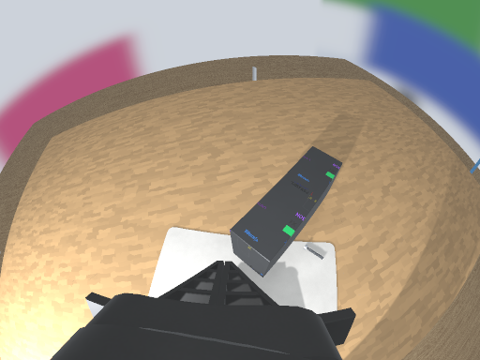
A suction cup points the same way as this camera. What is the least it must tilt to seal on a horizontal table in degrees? 40
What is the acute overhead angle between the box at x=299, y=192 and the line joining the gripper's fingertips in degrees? 48
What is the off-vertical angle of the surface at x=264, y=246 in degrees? 90
